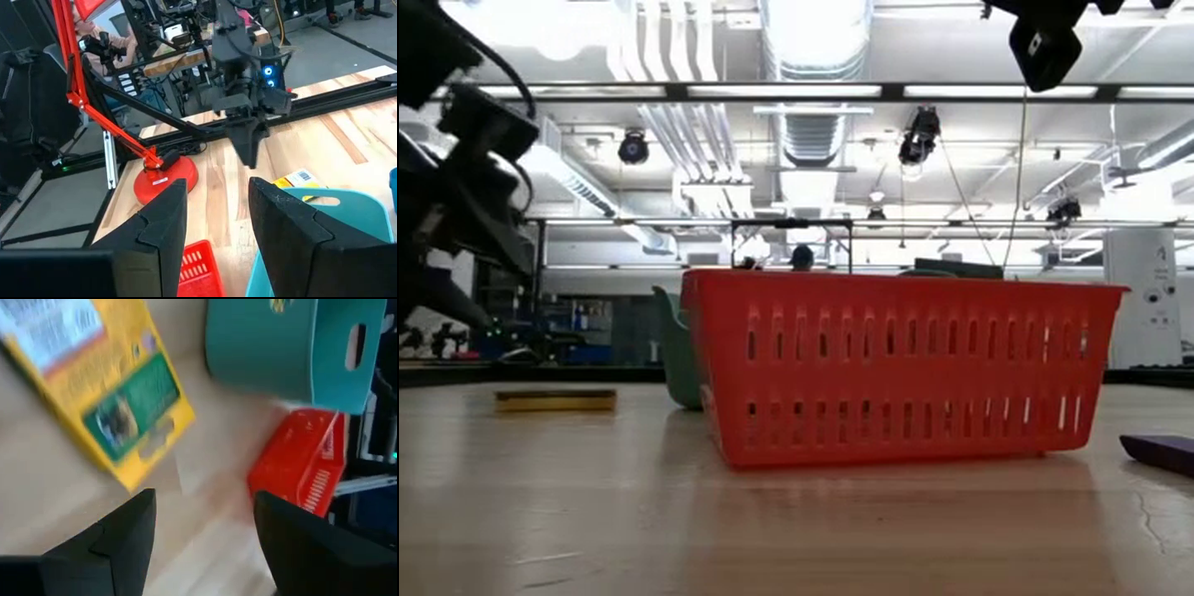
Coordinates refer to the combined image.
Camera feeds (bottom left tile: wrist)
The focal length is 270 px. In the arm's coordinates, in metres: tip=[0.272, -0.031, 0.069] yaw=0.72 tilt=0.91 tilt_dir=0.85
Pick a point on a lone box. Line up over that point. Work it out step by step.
Lone box: at (102, 391)
Spot straight below the gripper: (115, 472)
Gap right in the picture: about -0.003 m
Gap up in the picture: about 0.042 m
Picture right, in the arm's axes = (cos(yaw), sin(yaw)) = (cos(0.72), sin(0.72)) = (0.752, 0.659)
Picture up, in the arm's axes = (-sin(yaw), cos(yaw)) = (-0.659, 0.752)
Move = gap right * picture right + gap up * picture up = -0.003 * (0.752, 0.659) + 0.042 * (-0.659, 0.752) = (-0.030, 0.030) m
Target = tip + move = (0.272, -0.031) + (-0.030, 0.030) = (0.242, -0.001) m
Distance to move = sqrt((-0.030)^2 + 0.030^2) = 0.042 m
Lined up before moving (within 0.02 m)? 0.042 >= 0.02, so no
